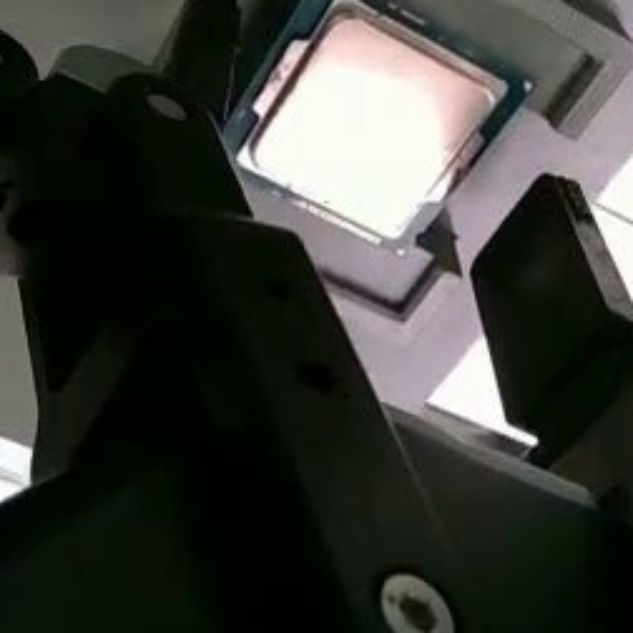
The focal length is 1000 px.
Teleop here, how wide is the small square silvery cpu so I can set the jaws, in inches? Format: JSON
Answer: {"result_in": 1.4}
